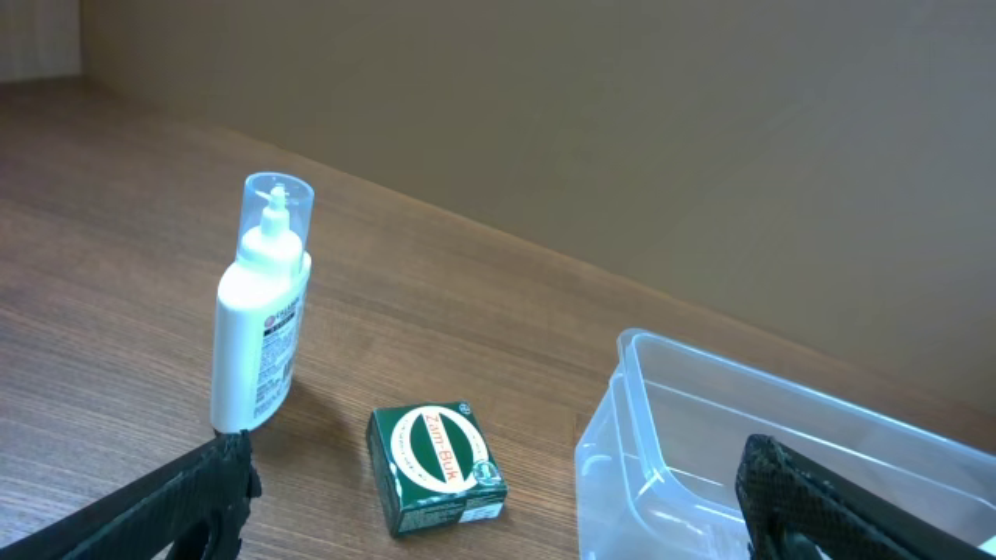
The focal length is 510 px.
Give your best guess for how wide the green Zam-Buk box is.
6.2 centimetres

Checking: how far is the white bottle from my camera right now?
23.0 centimetres

